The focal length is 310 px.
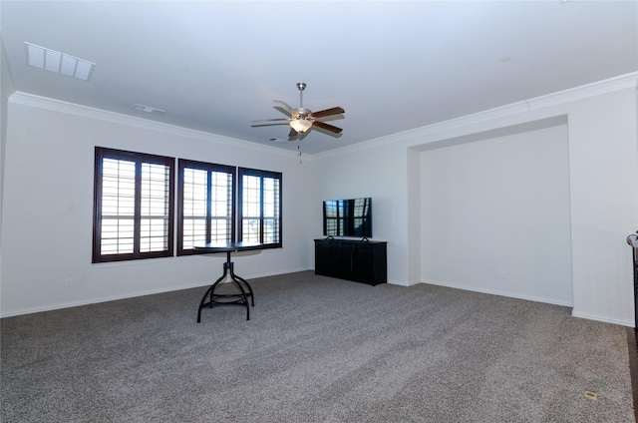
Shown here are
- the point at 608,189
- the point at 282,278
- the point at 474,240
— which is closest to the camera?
the point at 608,189

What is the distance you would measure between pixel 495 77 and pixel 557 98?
116 cm

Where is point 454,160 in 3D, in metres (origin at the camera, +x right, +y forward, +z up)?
(2.40, 5.50, 0.91)

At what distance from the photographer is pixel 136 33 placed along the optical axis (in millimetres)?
2676

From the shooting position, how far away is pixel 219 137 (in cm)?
586

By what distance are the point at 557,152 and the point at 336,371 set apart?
433 cm

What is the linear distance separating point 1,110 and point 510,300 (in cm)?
696

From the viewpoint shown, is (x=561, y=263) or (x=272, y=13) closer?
(x=272, y=13)

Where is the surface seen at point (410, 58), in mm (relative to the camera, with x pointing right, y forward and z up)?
(911, 3088, 1529)

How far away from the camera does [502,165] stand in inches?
194

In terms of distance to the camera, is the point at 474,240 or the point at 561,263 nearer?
the point at 561,263

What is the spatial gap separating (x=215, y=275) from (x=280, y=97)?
356 centimetres

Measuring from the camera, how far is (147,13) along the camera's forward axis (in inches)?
95.6

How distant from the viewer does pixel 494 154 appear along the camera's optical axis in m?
5.00

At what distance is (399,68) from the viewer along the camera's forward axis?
3279 mm

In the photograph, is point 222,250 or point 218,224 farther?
point 218,224

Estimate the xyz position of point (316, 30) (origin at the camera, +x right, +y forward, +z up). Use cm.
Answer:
(-2, 263, 154)

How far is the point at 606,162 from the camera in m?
3.63

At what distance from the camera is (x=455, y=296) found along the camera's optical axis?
15.7ft

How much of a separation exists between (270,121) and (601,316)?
14.7 ft

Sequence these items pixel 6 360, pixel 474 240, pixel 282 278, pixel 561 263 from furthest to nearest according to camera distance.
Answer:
pixel 282 278, pixel 474 240, pixel 561 263, pixel 6 360

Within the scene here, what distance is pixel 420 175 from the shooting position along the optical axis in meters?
5.95

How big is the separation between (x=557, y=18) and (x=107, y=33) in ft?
12.4
